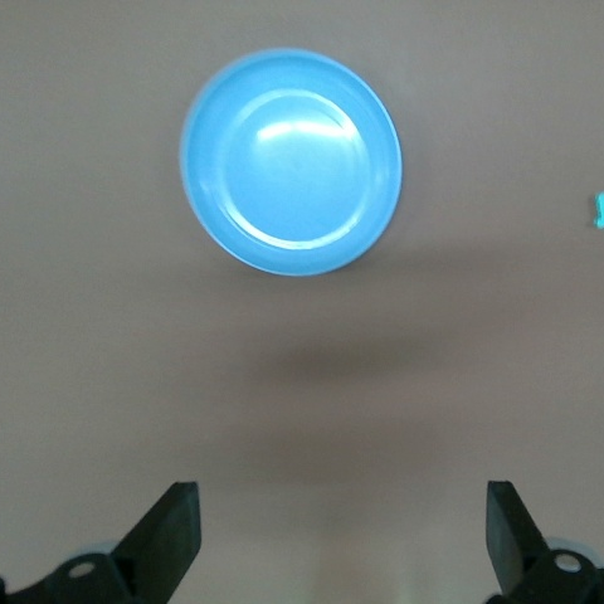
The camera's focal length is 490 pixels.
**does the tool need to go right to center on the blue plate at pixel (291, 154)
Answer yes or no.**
no

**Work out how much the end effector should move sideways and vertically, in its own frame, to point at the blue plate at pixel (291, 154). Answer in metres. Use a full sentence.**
Aligning the claw with the blue plate at pixel (291, 154) in the end effector's frame takes 0.068 metres left and 0.179 metres up.

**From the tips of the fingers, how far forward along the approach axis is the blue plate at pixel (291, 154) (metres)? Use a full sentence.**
Along where the gripper points, the separation between its tips and the blue plate at pixel (291, 154) is 0.306 metres.

